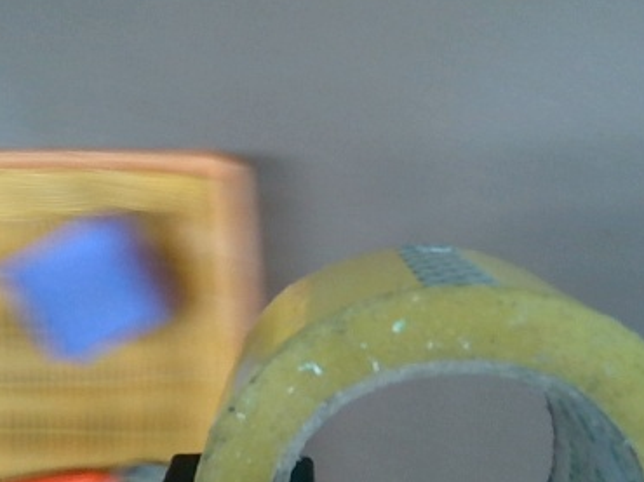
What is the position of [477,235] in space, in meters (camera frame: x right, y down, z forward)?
(0.096, -0.003, 0.426)

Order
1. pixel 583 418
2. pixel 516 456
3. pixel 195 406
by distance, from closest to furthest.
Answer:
pixel 583 418 < pixel 195 406 < pixel 516 456

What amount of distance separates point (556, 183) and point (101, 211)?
277mm

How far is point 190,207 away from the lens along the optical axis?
0.37 m

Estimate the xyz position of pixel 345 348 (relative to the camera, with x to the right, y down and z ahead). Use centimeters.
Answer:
(0.4, 2.0, 12.7)

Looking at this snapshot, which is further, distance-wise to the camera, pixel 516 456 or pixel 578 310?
pixel 516 456

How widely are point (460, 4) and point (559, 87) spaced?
0.259ft

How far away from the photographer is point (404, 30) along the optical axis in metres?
0.41

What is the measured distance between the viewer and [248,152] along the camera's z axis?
409 mm

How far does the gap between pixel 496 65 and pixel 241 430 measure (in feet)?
1.12

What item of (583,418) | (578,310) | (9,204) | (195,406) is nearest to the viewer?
(578,310)

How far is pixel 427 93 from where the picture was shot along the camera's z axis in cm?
41.5

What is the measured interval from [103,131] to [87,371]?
0.485ft

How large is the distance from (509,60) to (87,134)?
25.7 cm

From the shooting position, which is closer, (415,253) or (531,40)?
(415,253)

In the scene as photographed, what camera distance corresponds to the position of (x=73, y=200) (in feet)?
1.23

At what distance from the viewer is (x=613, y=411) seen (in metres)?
0.13

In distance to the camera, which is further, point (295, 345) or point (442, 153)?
point (442, 153)

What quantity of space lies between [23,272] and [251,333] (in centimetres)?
21.7

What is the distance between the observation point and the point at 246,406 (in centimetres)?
13.0

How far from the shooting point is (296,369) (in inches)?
5.03

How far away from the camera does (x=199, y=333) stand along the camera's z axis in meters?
0.40

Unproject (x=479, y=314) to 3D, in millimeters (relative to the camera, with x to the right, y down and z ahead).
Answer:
(29, 13, 124)
